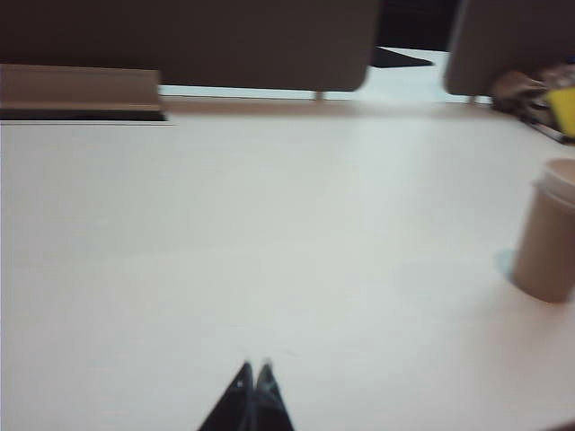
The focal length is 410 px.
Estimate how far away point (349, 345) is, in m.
0.30
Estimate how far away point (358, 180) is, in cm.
53.9
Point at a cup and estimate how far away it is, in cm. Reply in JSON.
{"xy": [544, 271], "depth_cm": 35.7}
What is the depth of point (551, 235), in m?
0.34
